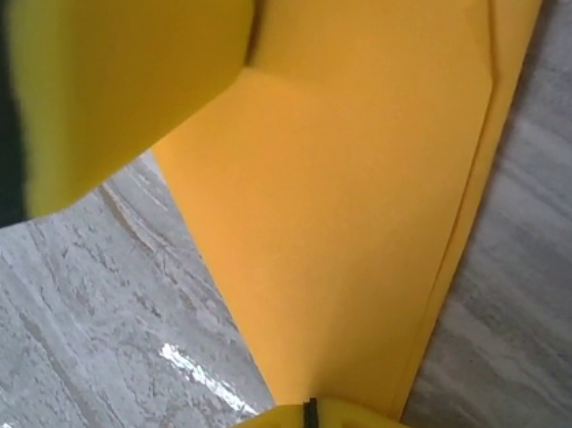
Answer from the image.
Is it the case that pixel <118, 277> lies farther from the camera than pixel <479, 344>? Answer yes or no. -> Yes
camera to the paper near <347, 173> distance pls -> 7.9cm
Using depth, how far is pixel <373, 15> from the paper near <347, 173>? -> 2.2cm
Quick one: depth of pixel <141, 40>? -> 6.2cm
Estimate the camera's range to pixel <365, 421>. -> 8.0cm
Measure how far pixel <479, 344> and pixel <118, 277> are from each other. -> 8.0cm
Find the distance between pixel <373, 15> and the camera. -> 7.2cm
